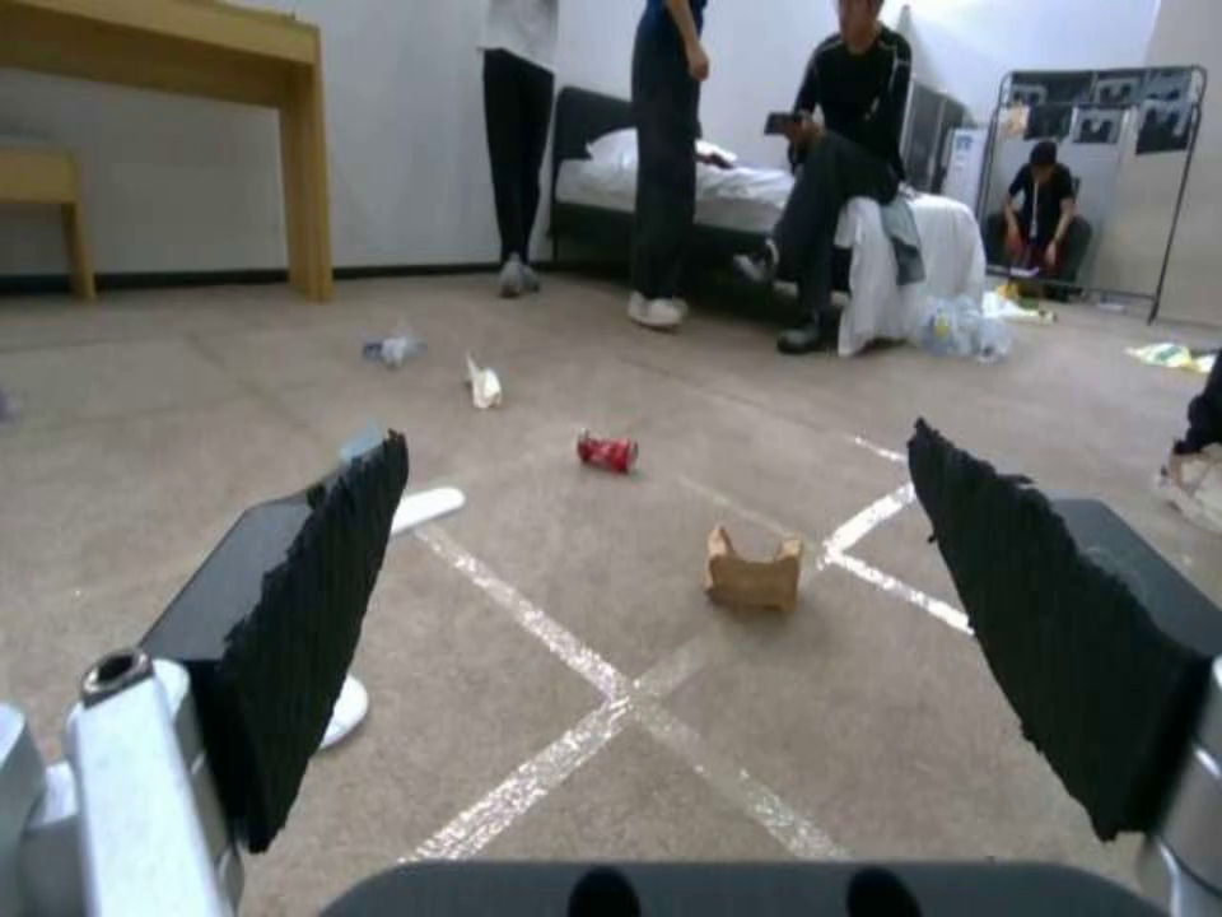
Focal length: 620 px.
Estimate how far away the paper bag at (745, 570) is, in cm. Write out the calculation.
Physical size ≈ 14.0 cm
Opposite edges: (706, 566), (799, 577)
Size in the image = √((799 − 706)² + (577 − 566)²) = 94 px
Depth = focal length × physical size ÷ size in the image = 620 × 14.0 ÷ 94 = 92.3 cm
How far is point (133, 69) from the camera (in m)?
2.20
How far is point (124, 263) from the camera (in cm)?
238.7
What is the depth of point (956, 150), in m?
5.68
